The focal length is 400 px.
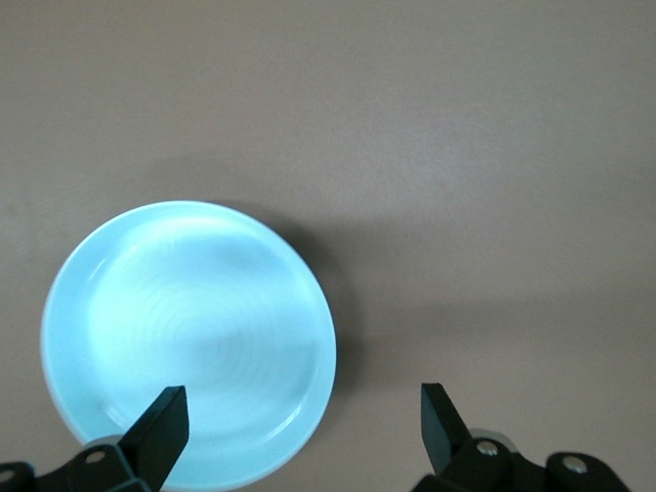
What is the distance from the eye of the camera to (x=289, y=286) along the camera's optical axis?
250 mm

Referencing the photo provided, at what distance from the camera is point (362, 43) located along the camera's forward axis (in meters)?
0.236

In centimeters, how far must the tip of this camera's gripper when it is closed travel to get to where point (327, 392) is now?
8.6

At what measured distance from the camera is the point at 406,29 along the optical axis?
0.234 meters

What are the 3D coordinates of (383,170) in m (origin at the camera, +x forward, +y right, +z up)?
(0.243, 0.033, 0.047)

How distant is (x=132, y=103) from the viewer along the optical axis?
0.806ft

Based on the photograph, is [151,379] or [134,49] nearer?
[134,49]

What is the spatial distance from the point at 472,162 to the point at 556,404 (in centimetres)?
16.4

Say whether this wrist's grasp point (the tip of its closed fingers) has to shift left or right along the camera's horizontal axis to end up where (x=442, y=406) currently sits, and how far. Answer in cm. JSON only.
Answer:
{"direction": "right", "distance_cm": 4.7}

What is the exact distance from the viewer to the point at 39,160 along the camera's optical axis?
252 mm

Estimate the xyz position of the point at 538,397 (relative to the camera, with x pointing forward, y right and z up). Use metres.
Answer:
(0.252, 0.133, -0.096)

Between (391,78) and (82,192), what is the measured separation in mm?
207

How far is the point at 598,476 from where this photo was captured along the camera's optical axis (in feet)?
0.298

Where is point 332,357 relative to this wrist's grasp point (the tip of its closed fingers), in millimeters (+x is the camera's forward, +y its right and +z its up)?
(80, 12, -8)

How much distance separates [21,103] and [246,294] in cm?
18.7

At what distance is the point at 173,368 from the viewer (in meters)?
0.261

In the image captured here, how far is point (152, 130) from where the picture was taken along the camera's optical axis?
24.7 cm

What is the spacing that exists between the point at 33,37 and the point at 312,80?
0.176 meters

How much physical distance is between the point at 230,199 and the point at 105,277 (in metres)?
0.098

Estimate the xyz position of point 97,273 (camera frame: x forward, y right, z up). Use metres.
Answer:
(0.256, -0.151, -0.017)

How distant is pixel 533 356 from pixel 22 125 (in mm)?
356

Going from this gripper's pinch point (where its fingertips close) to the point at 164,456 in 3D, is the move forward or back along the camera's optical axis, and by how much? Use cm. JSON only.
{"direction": "back", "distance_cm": 3.5}

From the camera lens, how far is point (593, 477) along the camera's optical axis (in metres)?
0.090

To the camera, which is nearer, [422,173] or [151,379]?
[422,173]

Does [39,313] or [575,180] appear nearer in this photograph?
[575,180]
